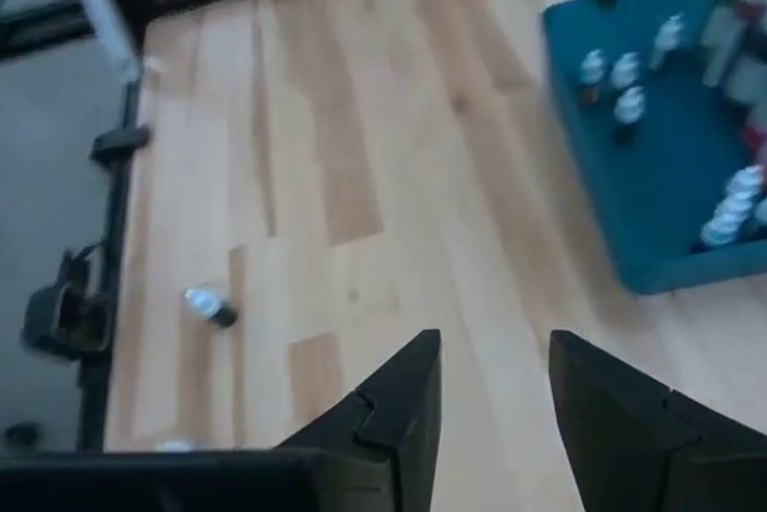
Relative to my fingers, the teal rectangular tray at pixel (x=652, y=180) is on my right.
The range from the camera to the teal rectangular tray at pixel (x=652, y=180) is thirty-nine centimetres.
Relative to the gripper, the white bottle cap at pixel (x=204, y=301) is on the left.
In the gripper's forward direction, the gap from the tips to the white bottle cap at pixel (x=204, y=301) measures twenty-two centimetres.
